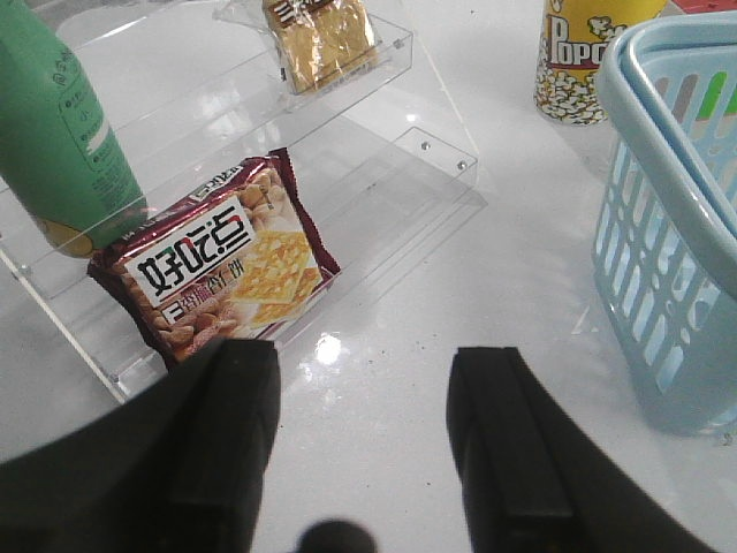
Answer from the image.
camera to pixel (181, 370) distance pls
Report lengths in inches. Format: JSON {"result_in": 3.9}
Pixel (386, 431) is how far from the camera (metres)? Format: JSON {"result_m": 0.386}
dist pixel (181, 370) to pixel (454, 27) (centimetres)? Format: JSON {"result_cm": 70.8}
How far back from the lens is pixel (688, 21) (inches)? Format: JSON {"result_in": 13.7}
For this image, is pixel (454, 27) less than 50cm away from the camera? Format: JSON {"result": false}
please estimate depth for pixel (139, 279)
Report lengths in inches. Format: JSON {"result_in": 13.3}
